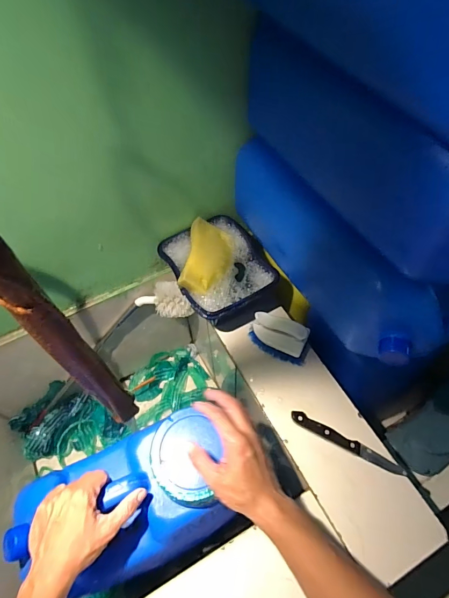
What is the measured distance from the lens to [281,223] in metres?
0.567

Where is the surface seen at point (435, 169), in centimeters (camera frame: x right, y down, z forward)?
(18.4, -11.3, 31.4)

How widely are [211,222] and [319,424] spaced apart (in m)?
0.417

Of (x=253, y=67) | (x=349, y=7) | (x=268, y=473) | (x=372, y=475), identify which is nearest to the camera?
(x=349, y=7)

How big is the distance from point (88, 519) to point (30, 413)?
1.815 feet

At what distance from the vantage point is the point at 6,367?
0.943 meters

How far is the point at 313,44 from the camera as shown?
36.9 cm

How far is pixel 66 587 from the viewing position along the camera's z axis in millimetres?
389

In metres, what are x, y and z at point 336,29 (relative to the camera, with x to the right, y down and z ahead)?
(0.105, -0.253, 0.339)

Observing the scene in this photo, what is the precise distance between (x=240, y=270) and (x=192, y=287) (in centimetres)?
10.0

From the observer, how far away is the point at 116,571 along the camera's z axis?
484 mm

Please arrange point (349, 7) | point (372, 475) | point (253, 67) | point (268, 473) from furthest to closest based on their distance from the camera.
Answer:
point (372, 475) > point (253, 67) > point (268, 473) > point (349, 7)

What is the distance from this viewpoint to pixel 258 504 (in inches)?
15.86

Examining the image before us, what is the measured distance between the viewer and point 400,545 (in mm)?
497

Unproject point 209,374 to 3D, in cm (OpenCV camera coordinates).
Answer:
(-4.2, 21.3, 101.7)

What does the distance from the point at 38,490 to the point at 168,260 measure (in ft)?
1.360

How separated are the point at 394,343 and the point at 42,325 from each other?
401 mm

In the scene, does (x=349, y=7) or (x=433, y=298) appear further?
(x=433, y=298)

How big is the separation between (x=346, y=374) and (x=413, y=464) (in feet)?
0.660

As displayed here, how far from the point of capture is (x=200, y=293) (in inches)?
24.50

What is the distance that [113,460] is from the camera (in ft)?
1.823

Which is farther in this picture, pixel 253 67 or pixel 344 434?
pixel 344 434

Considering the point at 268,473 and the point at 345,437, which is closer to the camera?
the point at 268,473
